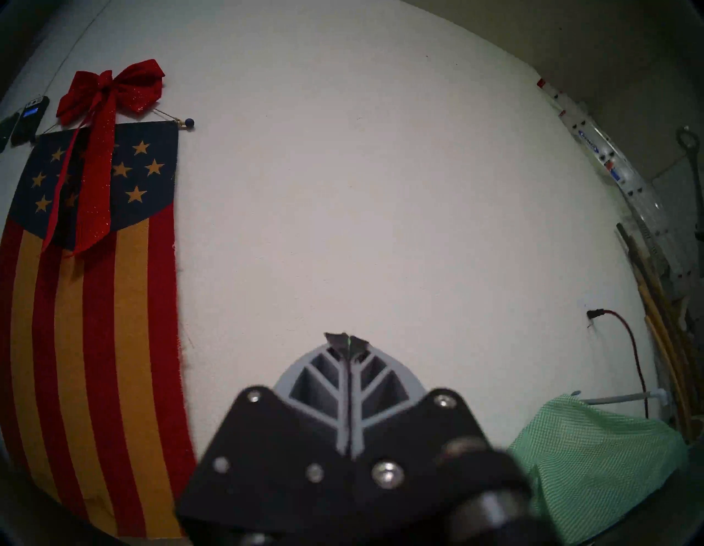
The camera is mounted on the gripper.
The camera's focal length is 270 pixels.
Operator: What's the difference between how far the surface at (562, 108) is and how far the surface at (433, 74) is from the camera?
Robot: 22.6 inches
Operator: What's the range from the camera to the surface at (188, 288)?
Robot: 15.9 inches
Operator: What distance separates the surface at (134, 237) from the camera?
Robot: 15.4 inches
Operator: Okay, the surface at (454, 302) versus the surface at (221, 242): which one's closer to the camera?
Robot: the surface at (221, 242)
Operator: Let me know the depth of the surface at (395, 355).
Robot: 19.4 inches
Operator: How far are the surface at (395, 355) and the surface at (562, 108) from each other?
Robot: 88.7 inches
